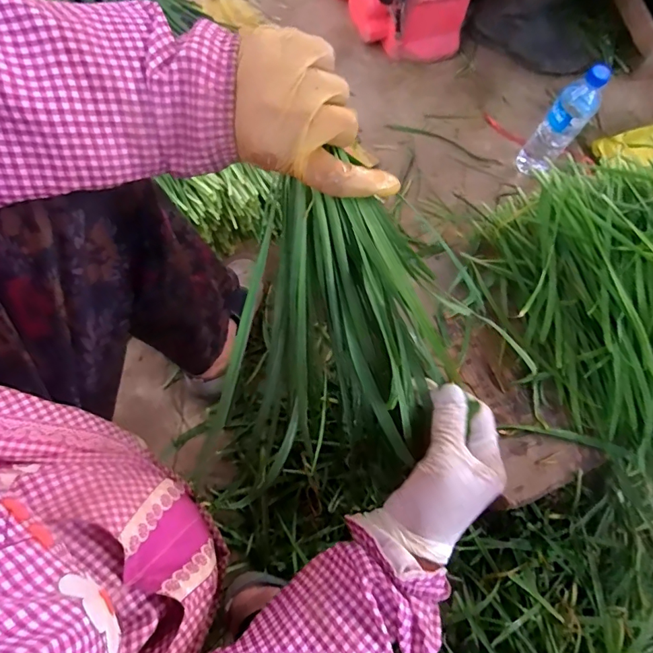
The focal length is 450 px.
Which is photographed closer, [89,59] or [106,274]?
[89,59]

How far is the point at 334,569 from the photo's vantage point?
1.038 feet

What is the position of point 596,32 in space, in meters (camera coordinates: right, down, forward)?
(0.563, -0.614, 0.951)

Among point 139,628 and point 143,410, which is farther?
point 143,410

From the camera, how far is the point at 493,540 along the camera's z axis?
549 mm

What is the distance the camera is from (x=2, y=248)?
0.989ft

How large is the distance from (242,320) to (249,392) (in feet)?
0.38

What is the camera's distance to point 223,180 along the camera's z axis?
0.66 meters

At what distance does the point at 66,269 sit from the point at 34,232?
3.2 cm

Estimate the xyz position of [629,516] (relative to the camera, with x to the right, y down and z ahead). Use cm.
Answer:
(43.3, 27.2, 65.2)

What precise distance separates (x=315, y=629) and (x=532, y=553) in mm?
375

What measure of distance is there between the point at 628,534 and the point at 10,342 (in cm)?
77.4

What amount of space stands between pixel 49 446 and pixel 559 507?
652 millimetres

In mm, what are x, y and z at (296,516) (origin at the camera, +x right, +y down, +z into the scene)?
(-43, 273, 652)

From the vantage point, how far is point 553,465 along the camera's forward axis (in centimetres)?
48.6

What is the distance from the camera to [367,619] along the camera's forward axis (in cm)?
28.8

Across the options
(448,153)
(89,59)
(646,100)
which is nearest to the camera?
(89,59)

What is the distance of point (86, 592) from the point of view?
8.59 inches

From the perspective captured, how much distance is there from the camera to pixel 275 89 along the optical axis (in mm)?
267

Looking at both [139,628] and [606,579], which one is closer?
[139,628]

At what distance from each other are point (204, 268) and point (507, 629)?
0.53 meters

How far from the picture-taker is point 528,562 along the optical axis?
54.4cm

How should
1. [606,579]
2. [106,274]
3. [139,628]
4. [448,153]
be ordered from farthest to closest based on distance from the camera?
[448,153] > [606,579] > [106,274] > [139,628]
